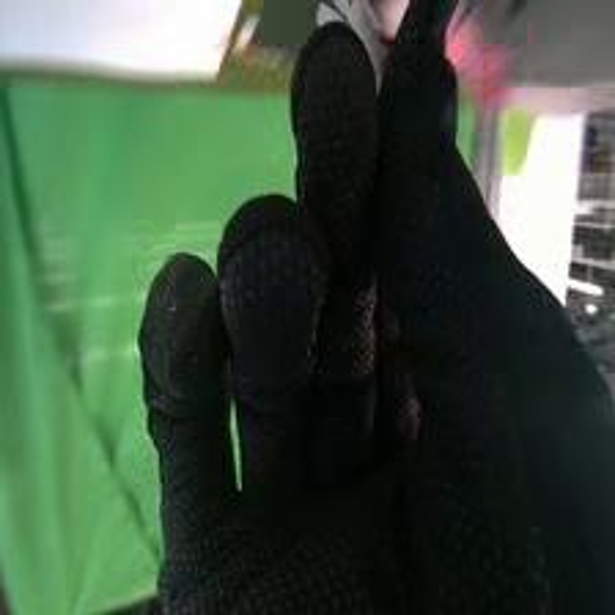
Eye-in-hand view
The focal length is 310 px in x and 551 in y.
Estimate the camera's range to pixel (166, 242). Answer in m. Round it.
1.13 m
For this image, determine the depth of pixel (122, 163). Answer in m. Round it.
1.03 m
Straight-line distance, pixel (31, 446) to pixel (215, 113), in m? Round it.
0.90 m
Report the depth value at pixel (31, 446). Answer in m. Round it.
1.06 m
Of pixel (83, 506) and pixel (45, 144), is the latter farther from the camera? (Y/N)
N
